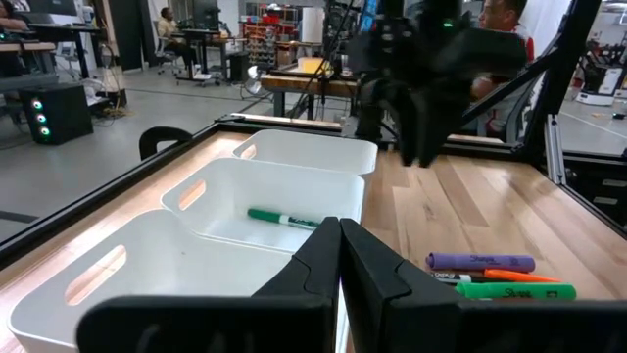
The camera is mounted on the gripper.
Question: Of the right or left border of the picture, which does the purple highlighter located at (441, 261) sit nearer to?
Answer: Right.

Question: A mislabeled point sits on the green marker located at (272, 217) although it was supposed to mark the purple highlighter located at (441, 261). Is the mistake an offset to the left or right?
Answer: Left.

